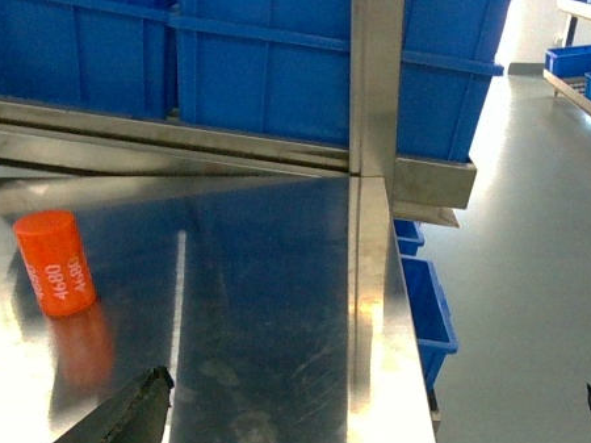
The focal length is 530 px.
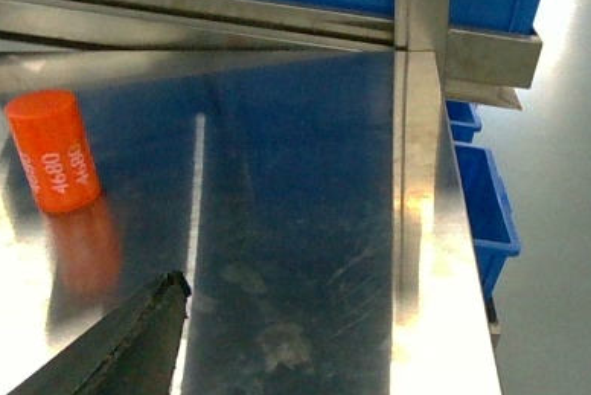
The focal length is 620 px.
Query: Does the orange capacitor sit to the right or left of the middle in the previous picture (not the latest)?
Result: left
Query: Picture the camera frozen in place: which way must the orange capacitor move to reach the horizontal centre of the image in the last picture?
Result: right
